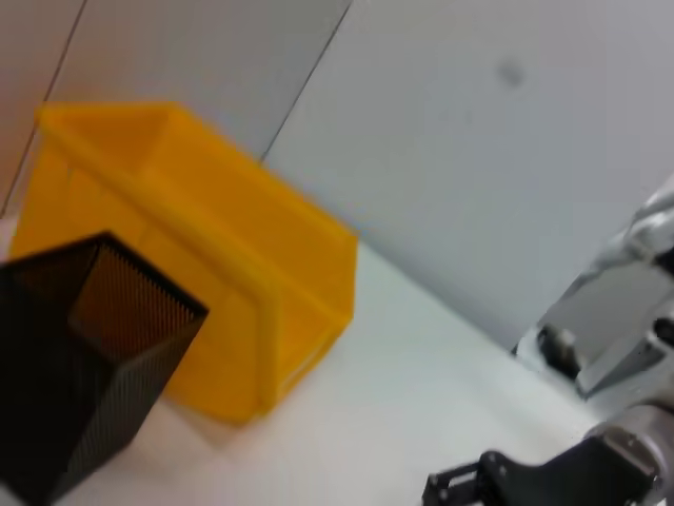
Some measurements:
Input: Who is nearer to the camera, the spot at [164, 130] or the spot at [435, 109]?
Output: spot at [164, 130]
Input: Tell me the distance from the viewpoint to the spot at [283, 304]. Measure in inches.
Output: 19.9
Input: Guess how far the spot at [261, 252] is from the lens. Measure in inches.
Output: 20.0
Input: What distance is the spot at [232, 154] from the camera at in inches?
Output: 19.5
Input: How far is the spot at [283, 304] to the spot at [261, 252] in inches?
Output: 1.8
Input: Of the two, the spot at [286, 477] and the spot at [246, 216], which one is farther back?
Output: spot at [246, 216]
